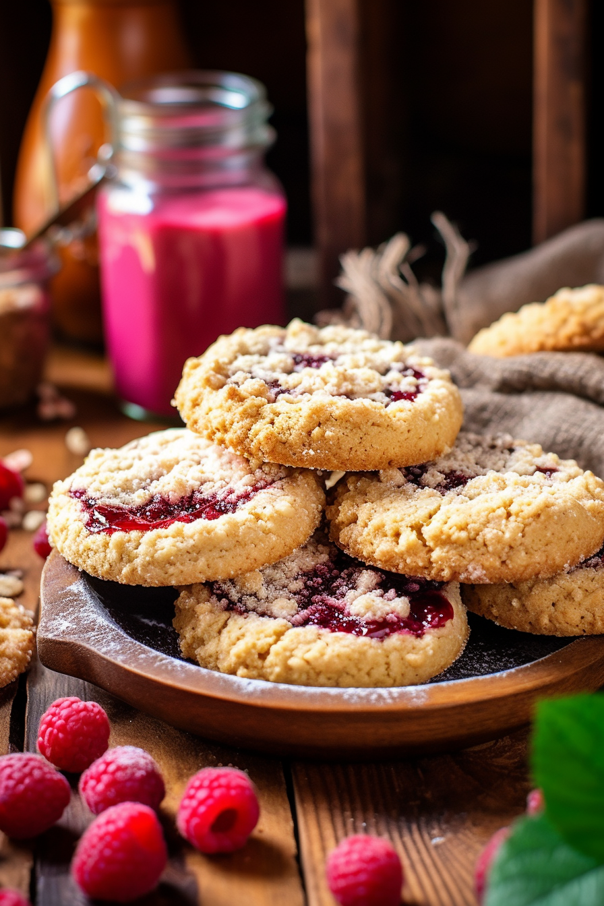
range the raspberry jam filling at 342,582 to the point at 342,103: 0.292 m
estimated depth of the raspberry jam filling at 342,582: 0.433 m
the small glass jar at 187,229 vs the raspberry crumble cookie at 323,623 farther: The small glass jar
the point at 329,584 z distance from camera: 0.433 m
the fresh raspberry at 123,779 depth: 0.392 m
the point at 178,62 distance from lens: 0.704 m
